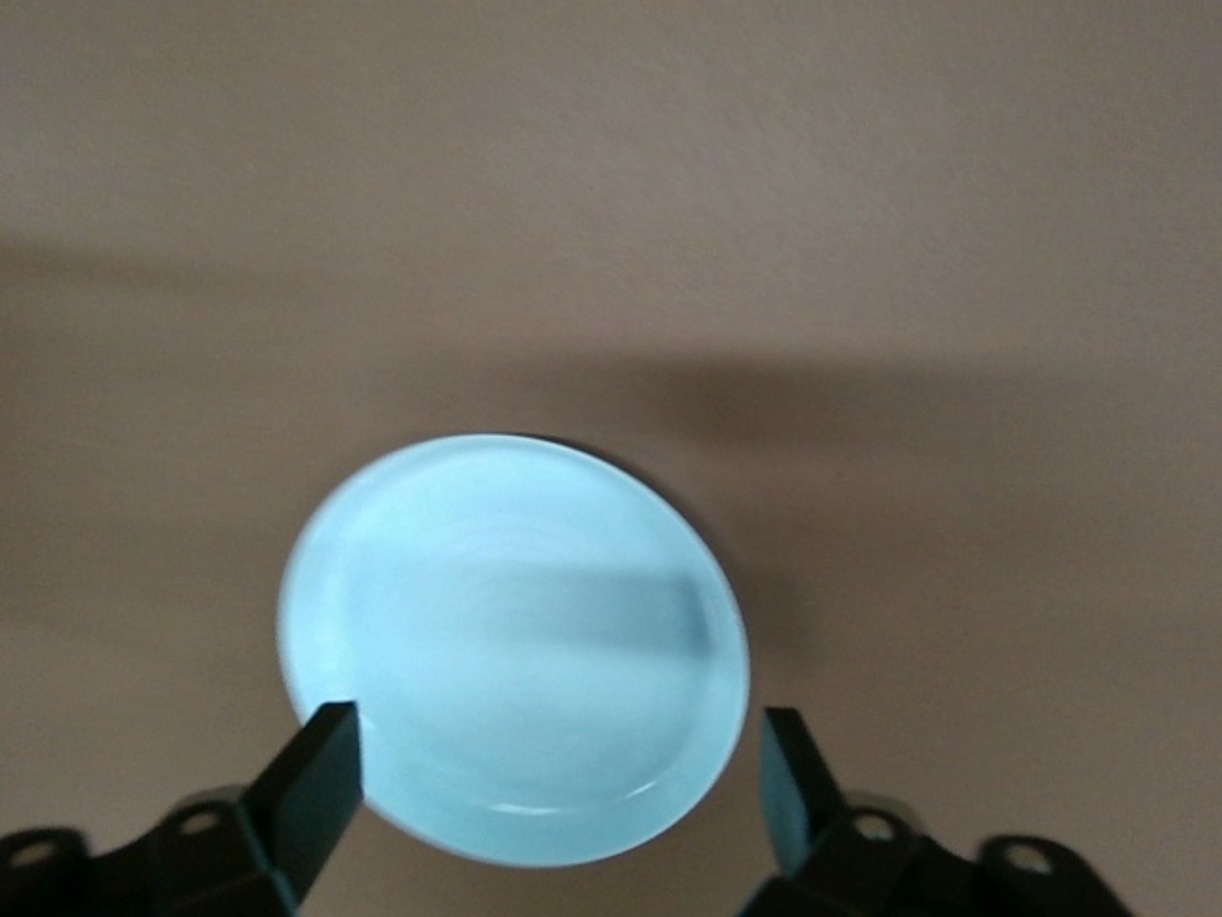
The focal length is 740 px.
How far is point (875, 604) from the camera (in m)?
0.272
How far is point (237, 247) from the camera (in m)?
0.274
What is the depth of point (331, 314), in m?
0.275
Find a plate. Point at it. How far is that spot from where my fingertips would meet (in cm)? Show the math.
Where the fingertips would meet: at (567, 730), depth ~ 16.4 cm
Plate: at (527, 625), depth ~ 29.1 cm
Ahead = object depth - fingertip depth = 29.1 - 16.4 = 12.7 cm
Right of the fingertips ~ -2.4 cm
Down from the fingertips ~ 0.5 cm
Straight-line distance = sqrt(ahead**2 + right**2 + down**2) = sqrt(12.7**2 + (-2.4)**2 + 0.5**2) = 12.9 cm
